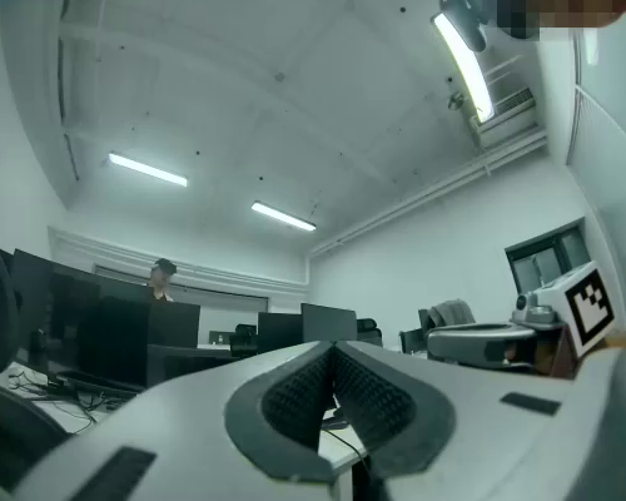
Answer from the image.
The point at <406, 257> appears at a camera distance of 109.4 in.
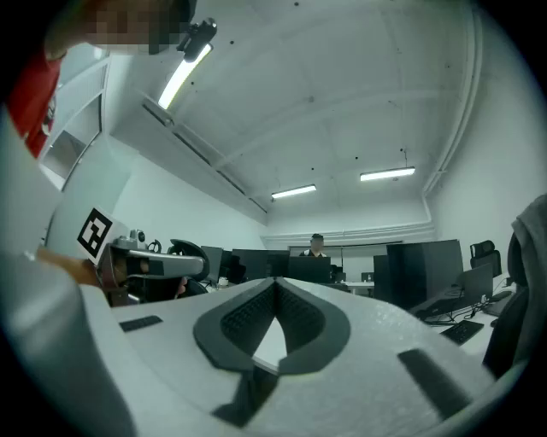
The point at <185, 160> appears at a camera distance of 102.4 in.
